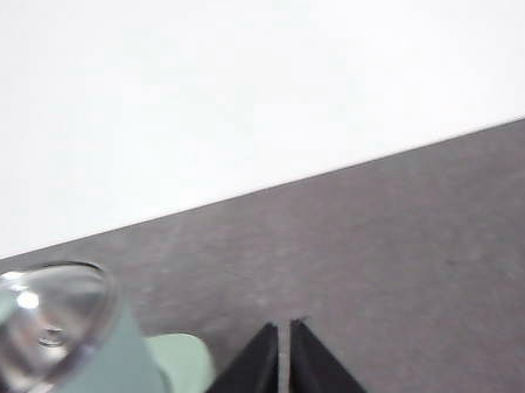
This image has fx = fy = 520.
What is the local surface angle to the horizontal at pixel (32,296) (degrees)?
23°

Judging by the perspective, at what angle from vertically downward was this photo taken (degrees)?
67°

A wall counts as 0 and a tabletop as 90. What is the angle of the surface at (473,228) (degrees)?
90°

